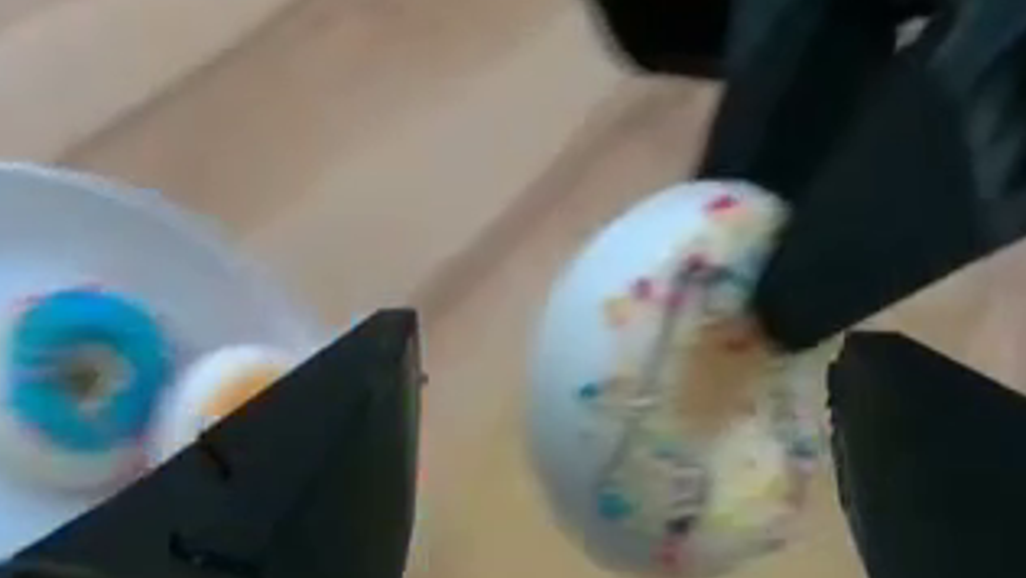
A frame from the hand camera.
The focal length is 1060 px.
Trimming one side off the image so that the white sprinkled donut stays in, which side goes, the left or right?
Left.
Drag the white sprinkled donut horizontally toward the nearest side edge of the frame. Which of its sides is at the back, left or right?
Left.
